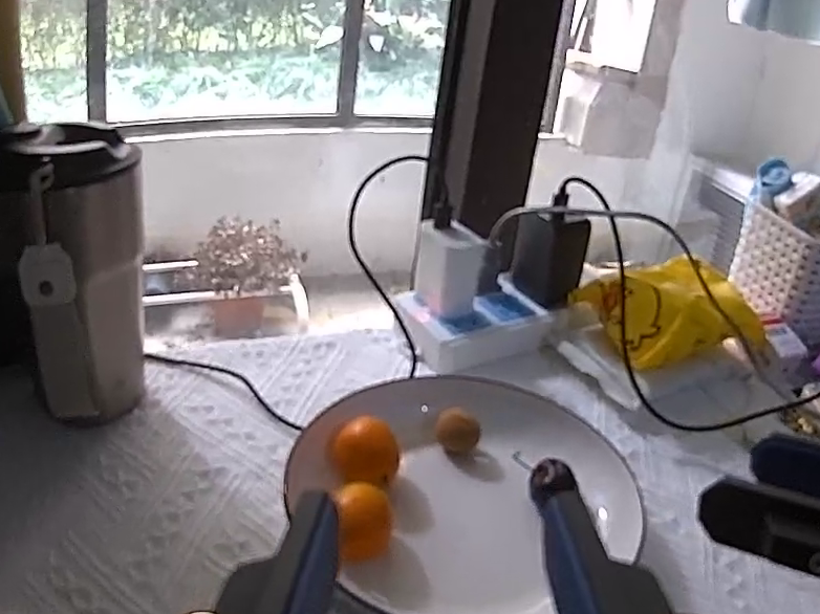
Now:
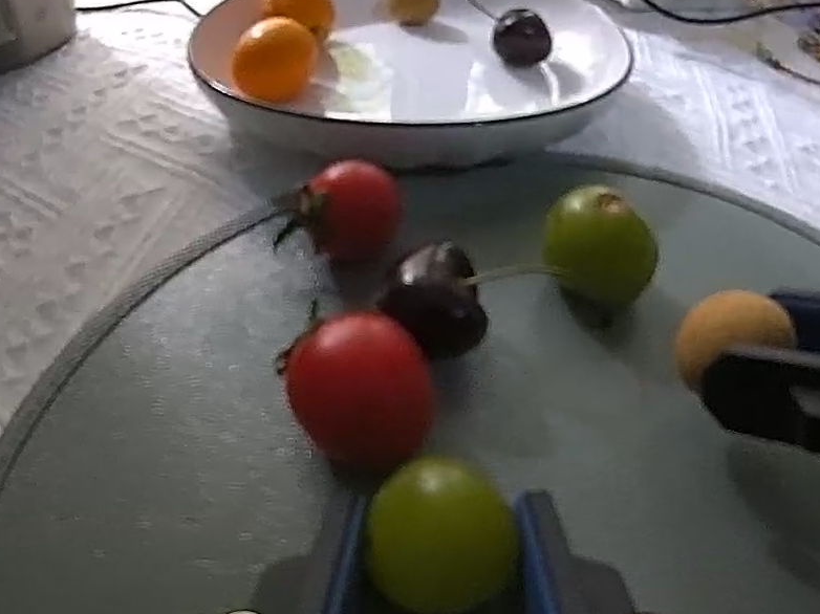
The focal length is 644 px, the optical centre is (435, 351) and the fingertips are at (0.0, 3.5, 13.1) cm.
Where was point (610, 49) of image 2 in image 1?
[627, 511]
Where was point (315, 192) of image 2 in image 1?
out of view
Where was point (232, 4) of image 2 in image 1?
[312, 436]
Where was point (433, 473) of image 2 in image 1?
out of view
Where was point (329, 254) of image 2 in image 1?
out of view
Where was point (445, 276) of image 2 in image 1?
out of view
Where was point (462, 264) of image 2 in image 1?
out of view
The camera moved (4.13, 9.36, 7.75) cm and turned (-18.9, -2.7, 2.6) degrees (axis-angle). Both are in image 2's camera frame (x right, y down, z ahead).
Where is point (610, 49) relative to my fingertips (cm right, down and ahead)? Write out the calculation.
Same point in image 1: (627, 511)
Lens distortion: too large to triangulate
Depth by eye ≈ 23.8 cm
Right of the camera ≈ 7.3 cm
Down from the camera ≈ -12.5 cm
From the fingertips = (right, down, depth) - fingertips = (7.3, -12.5, 23.8) - (0.0, 3.5, 13.1) = (7.3, -16.0, 10.7) cm
Would closing now pinch that exact spot? no
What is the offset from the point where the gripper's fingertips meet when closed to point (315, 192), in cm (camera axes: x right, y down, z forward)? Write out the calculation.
Same point in image 1: out of view, so can't triangulate
Depth by eye ≈ 16.2 cm
Right of the camera ≈ -3.1 cm
Down from the camera ≈ -4.2 cm
From the fingertips = (right, down, depth) - fingertips = (-3.1, -4.2, 16.2) - (0.0, 3.5, 13.1) = (-3.1, -7.7, 3.1) cm
Would closing now pinch that exact spot? no
